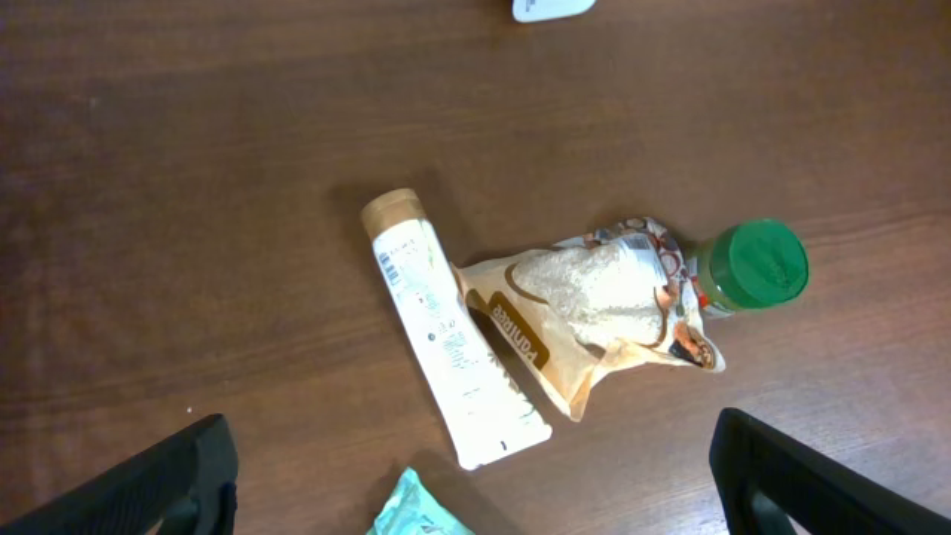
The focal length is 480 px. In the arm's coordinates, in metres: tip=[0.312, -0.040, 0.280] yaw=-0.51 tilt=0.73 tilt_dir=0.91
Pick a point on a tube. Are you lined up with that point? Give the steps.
Tube: at (497, 425)
Spot straight below the gripper: (425, 407)
Error right in the image ~ 0.049 m
Error up in the image ~ -0.012 m
Image right, in the arm's axes = (cos(yaw), sin(yaw)) = (cos(-0.51), sin(-0.51)) = (0.873, -0.488)
Image up, in the arm's axes = (-sin(yaw), cos(yaw)) = (0.488, 0.873)
Move = error right * image right + error up * image up = 0.049 * (0.873, -0.488) + (-0.012) * (0.488, 0.873) = (0.037, -0.034) m
Target = tip + move = (0.312, -0.040) + (0.037, -0.034) = (0.349, -0.074) m
Length of the move = sqrt(0.037**2 + (-0.034)**2) = 0.050 m
Lined up (within 0.02 m)? 0.050 >= 0.02, so no
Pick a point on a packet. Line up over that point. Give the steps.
Packet: at (589, 303)
Spot straight below the gripper: (425, 407)
Error right in the image ~ 0.127 m
Error up in the image ~ 0.081 m
Image right, in the arm's axes = (cos(yaw), sin(yaw)) = (cos(-0.51), sin(-0.51)) = (0.873, -0.488)
Image up, in the arm's axes = (-sin(yaw), cos(yaw)) = (0.488, 0.873)
Move = error right * image right + error up * image up = 0.127 * (0.873, -0.488) + 0.081 * (0.488, 0.873) = (0.150, 0.009) m
Target = tip + move = (0.312, -0.040) + (0.150, 0.009) = (0.462, -0.031) m
Length of the move = sqrt(0.150**2 + 0.009**2) = 0.150 m
Lined up before moving (within 0.02 m)? 0.150 >= 0.02, so no
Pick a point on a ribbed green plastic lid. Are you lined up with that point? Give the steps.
Ribbed green plastic lid: at (758, 259)
Spot straight below the gripper: (425, 407)
Error right in the image ~ 0.238 m
Error up in the image ~ 0.107 m
Image right, in the arm's axes = (cos(yaw), sin(yaw)) = (cos(-0.51), sin(-0.51)) = (0.873, -0.488)
Image up, in the arm's axes = (-sin(yaw), cos(yaw)) = (0.488, 0.873)
Move = error right * image right + error up * image up = 0.238 * (0.873, -0.488) + 0.107 * (0.488, 0.873) = (0.260, -0.023) m
Target = tip + move = (0.312, -0.040) + (0.260, -0.023) = (0.572, -0.063) m
Length of the move = sqrt(0.260**2 + (-0.023)**2) = 0.261 m
Lined up (within 0.02 m)? 0.261 >= 0.02, so no
